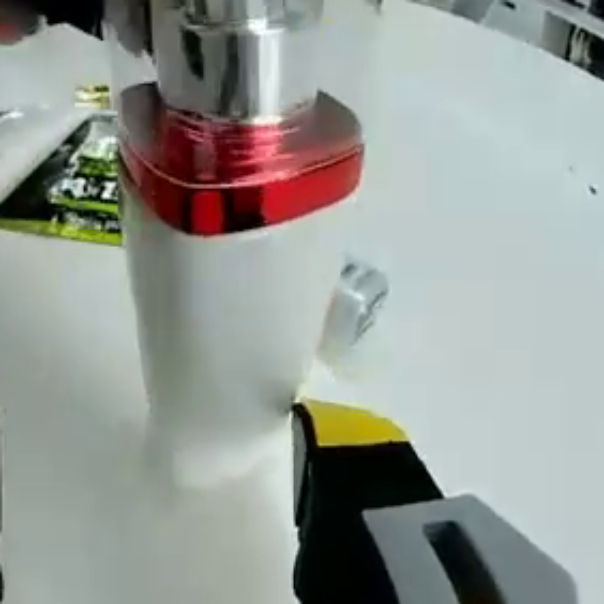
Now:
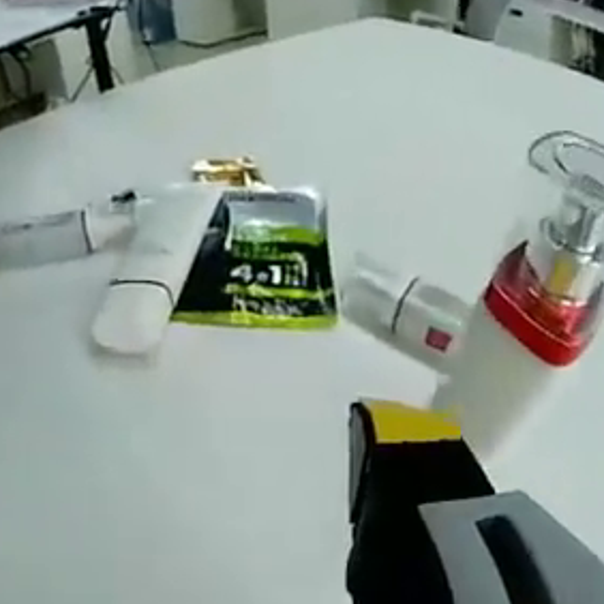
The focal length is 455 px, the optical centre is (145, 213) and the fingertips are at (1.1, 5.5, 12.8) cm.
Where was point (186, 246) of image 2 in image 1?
[21, 153]
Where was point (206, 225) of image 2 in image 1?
[60, 142]
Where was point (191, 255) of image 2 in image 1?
[30, 166]
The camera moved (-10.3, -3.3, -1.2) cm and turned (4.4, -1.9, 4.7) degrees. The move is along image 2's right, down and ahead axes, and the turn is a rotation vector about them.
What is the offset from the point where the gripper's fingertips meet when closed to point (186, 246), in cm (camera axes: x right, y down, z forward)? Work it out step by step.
In image 1: (21, 153)
Lens distortion: small
Without the rotation = (21, 153) rotated by (-4.4, 1.9, -4.7) degrees = (35, 198)
Shift in x = 35 - 186 = -151 px
Pixels from centre = 35 - 145 = -110 px
Depth = (focal length · move right - pixels from centre · move ahead) / shift = (455 · (-10.3) - (-110) · (-1.2)) / (-151) = (-4686.5 - 132) / (-151) = -4818.5 / (-151) = 31.9 cm
Right of the camera = (x - centre x) · depth / focal length = (186 - 145) · 31.9 / 455 = 2.9 cm
Down from the camera = (y - centre y) · depth / focal length = (246 - 213) · 31.9 / 455 = 2.3 cm
From the fingertips = (right, down, depth) - fingertips = (2.9, 2.3, 31.9) - (1.1, 5.5, 12.8) = (1.8, -3.2, 19.1) cm
If I closed now, would that point be between the fingertips? no
